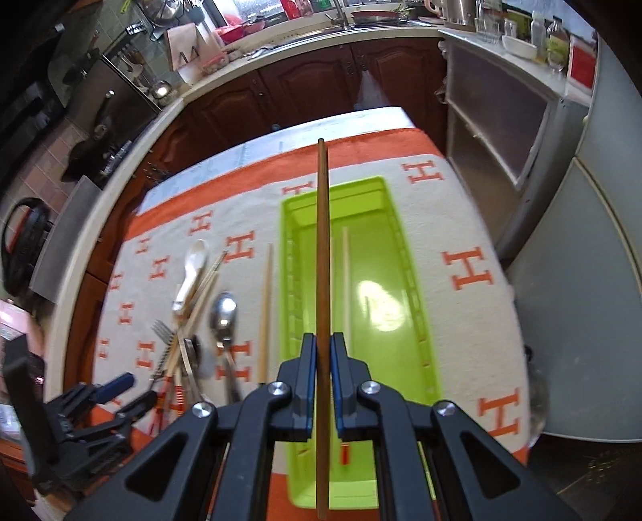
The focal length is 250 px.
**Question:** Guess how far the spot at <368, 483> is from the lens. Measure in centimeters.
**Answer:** 15.2

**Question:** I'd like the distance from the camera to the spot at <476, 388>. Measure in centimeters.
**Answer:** 16.8

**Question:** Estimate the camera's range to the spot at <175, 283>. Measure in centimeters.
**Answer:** 32.6

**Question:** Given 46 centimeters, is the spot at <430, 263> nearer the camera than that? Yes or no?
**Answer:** yes

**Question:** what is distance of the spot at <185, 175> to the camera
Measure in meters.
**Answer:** 0.486

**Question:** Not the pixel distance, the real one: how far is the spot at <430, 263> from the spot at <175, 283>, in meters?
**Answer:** 0.348

